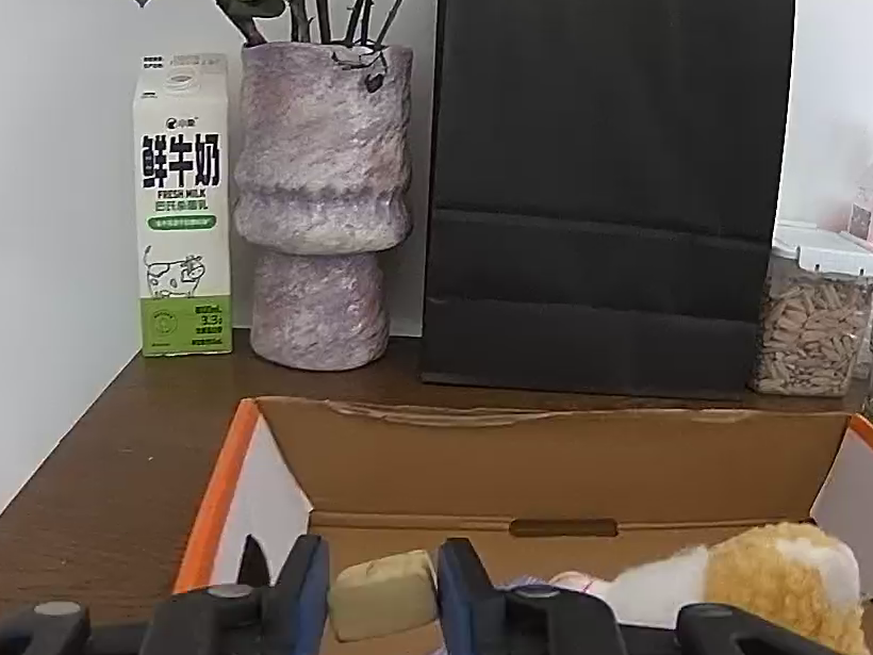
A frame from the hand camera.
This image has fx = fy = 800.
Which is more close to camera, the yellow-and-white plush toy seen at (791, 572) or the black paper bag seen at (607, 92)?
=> the yellow-and-white plush toy
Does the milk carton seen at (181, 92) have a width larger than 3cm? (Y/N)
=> Y
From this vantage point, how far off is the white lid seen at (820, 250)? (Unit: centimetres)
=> approx. 53.7cm
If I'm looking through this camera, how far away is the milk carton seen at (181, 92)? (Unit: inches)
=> approx. 21.8in
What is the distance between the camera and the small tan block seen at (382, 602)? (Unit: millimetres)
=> approx. 135mm
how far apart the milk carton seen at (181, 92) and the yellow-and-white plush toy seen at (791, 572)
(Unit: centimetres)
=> approx. 51.1cm
